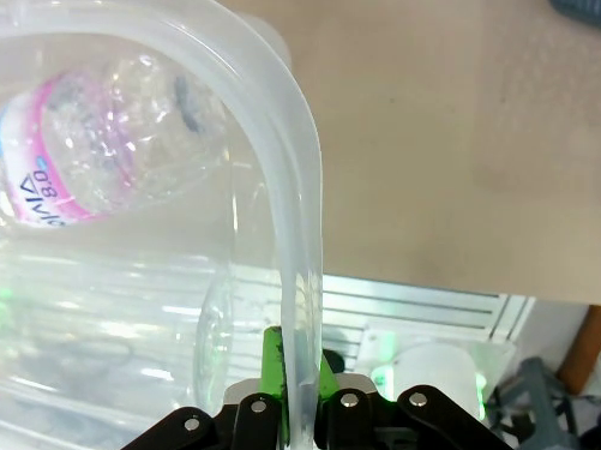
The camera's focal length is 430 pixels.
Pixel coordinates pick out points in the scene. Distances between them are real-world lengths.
Query: Between the spot at 518,353 and the spot at 460,382, what's the distance?
Result: 48.7 inches
Query: Give the depth of the spot at 518,353 relative to the camera.
Result: 61.8 inches
Query: depth of the spot at 460,382
Result: 22.3 inches
Query: Give me the direct distance from the spot at 491,199 to the spot at 440,137.
Result: 2.8 inches
Query: Can you tell how far the spot at 590,124 is from the camera?
Result: 11.6 inches
Query: Which of the two, the spot at 491,199 or the spot at 474,67, is further from the camera?
Result: the spot at 491,199
